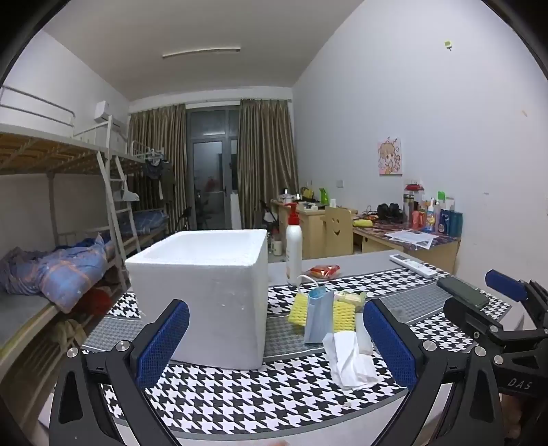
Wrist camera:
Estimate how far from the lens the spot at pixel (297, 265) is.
1.7 ft
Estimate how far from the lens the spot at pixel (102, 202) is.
8.0 ft
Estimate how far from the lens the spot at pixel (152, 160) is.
8.1 ft
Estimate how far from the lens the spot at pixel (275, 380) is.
0.8 ft
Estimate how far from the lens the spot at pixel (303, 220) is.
7.0 ft
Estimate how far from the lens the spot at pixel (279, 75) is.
9.9 ft
